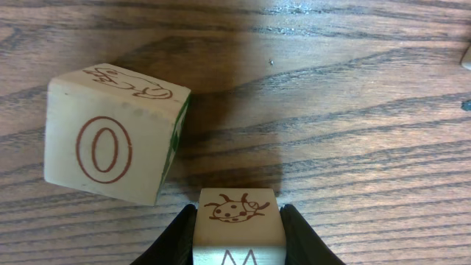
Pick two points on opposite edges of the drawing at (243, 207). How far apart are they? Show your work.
Actual span: about 2.0 cm
Opposite edges: (214, 209), (267, 206)
Apparent span = sqrt((267 - 214)^2 + (209 - 206)^2) = 53 px
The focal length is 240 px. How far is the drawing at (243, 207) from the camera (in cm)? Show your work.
Depth = focal length * actual span / apparent span = 240 * 2.0 / 53 = 9.1 cm
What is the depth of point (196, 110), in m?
0.09
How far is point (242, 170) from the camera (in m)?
0.10
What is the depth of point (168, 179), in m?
0.10
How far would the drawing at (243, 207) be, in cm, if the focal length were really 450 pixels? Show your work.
Depth = focal length * actual span / apparent span = 450 * 2.0 / 53 = 17.0 cm
